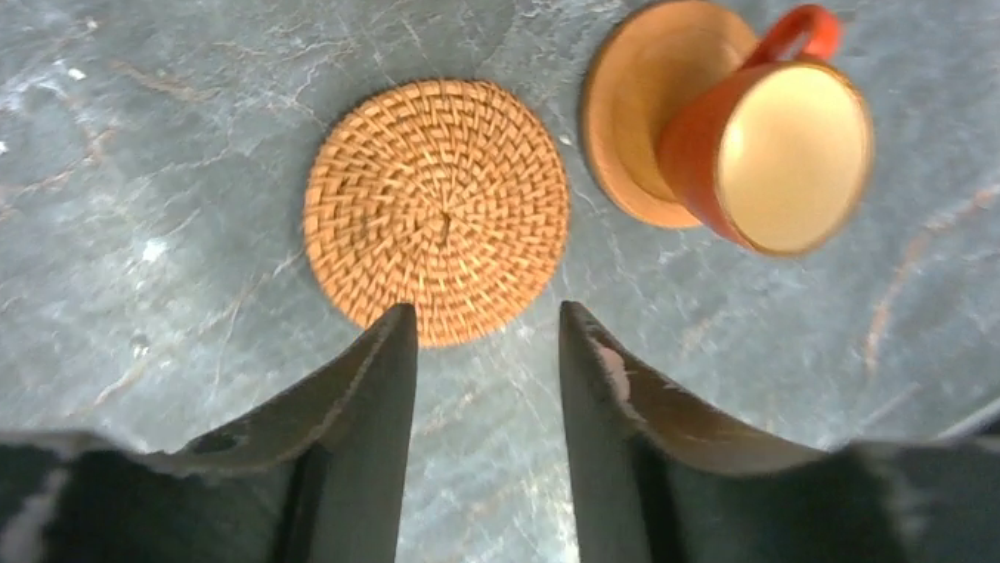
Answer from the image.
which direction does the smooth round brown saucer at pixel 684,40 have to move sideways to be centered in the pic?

left

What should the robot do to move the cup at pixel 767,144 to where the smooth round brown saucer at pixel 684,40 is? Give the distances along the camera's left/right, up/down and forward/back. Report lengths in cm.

left: 1.4 centimetres; up: 4.7 centimetres; forward: 4.3 centimetres

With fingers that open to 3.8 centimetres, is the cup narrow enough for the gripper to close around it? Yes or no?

no

